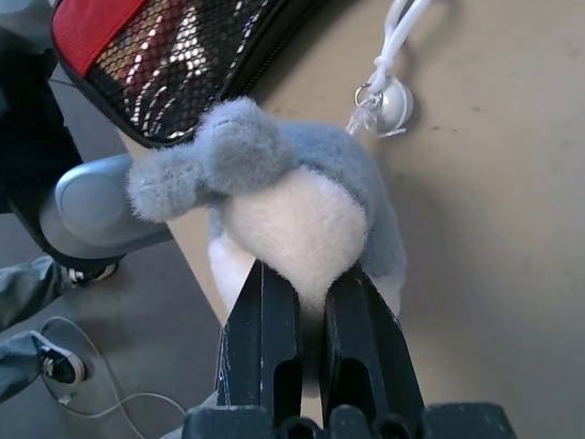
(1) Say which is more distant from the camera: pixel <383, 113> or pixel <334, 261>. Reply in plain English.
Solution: Looks like pixel <383, 113>.
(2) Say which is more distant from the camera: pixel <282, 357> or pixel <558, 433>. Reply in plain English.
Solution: Looks like pixel <558, 433>.
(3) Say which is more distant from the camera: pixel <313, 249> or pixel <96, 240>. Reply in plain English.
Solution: Looks like pixel <96, 240>.
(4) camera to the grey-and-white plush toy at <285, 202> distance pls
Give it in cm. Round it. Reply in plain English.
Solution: Approximately 9 centimeters.
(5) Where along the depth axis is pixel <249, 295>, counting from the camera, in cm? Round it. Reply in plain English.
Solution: 10 centimeters from the camera.
